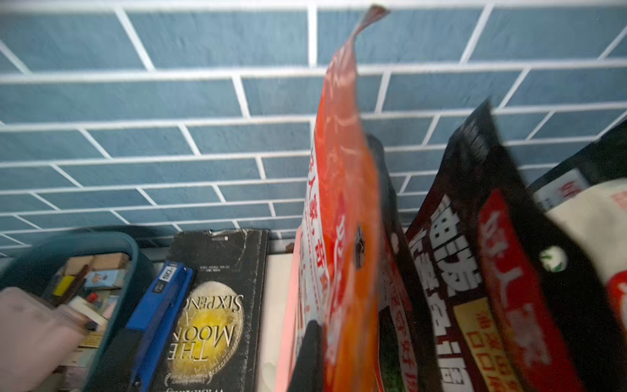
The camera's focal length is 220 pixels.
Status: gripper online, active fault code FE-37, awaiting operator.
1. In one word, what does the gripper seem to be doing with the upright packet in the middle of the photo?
Grasping
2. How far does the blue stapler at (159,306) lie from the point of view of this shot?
258mm.
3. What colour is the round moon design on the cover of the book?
The moon design is yellow.
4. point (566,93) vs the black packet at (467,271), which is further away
Point (566,93).
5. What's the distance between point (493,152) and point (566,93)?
160mm.
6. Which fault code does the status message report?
The reported fault code is FE-37.
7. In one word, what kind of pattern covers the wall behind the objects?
Brick
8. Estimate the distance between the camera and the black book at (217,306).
299mm.
